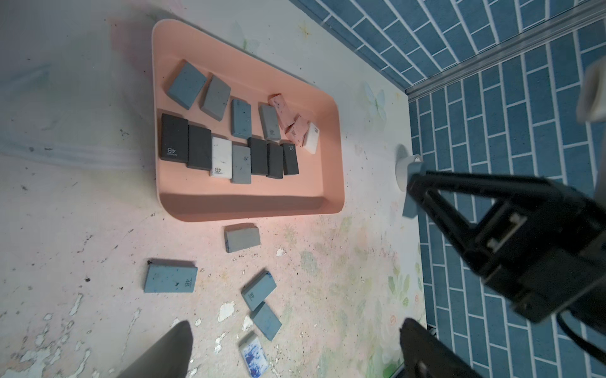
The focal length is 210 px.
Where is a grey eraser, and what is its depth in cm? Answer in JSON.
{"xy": [217, 93], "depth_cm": 25.8}
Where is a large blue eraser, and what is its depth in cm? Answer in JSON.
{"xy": [264, 318], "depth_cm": 28.1}
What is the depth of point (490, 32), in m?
0.52
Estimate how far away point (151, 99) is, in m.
0.22
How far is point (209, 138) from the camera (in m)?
0.25
